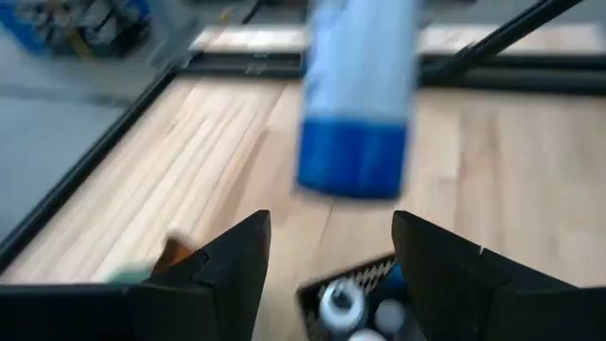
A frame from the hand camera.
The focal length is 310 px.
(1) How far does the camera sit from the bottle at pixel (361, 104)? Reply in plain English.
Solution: It's roughly 78 millimetres from the lens.
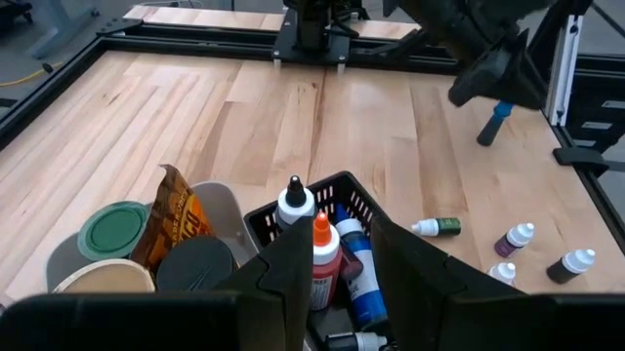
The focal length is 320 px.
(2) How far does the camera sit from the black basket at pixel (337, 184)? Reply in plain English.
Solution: It's roughly 314 millimetres from the lens.
